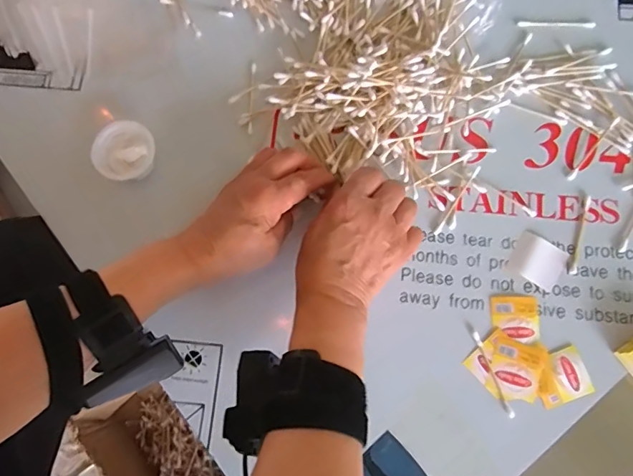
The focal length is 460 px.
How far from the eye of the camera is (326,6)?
0.44 meters

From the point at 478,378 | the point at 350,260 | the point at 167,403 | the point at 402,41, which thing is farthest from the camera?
the point at 167,403

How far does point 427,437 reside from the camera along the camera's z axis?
14.68 inches

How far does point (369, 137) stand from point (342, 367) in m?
0.21

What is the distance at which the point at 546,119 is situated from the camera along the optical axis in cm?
42.7

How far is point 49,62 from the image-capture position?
44.8 cm

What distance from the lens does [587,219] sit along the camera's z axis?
0.41 metres

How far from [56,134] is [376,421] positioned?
0.41m

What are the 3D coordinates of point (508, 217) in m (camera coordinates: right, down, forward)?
(0.170, -0.018, 0.409)

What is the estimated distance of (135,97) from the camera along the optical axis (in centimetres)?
45.9

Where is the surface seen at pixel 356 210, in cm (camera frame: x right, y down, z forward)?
(3.0, -2.1, 34.8)

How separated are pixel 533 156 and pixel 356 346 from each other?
0.822 feet

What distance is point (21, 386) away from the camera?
286mm

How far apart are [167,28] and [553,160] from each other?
39.1 centimetres

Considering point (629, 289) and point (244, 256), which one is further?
point (629, 289)

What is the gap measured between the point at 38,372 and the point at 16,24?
343 mm

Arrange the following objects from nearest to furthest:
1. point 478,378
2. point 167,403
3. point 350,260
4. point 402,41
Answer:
1. point 350,260
2. point 478,378
3. point 402,41
4. point 167,403

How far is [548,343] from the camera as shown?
0.38 m

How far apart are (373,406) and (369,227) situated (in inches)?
5.86

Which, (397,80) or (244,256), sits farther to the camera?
(397,80)

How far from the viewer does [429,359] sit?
387 millimetres

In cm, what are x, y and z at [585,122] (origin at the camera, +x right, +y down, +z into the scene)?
(24.6, -10.6, 42.1)

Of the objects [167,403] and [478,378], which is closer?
[478,378]
